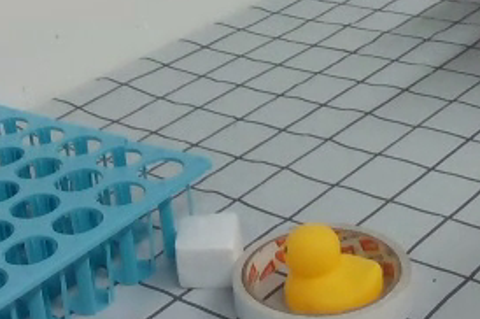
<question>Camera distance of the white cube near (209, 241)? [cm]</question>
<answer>56.7 cm</answer>
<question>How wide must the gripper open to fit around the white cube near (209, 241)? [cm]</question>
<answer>3.5 cm</answer>
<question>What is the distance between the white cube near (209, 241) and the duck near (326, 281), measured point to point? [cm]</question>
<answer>7.4 cm</answer>
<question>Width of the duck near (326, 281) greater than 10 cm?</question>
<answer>no</answer>
